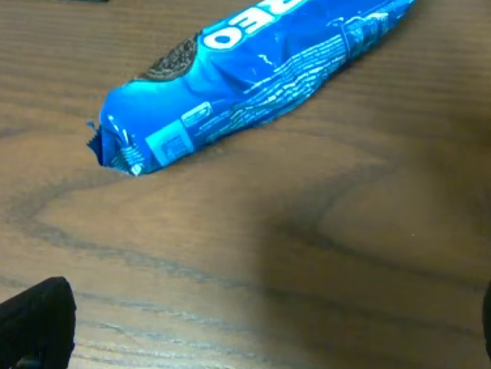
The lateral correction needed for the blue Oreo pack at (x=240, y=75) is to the left.
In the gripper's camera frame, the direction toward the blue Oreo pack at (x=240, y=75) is up.
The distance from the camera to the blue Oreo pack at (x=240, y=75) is 0.192 m.
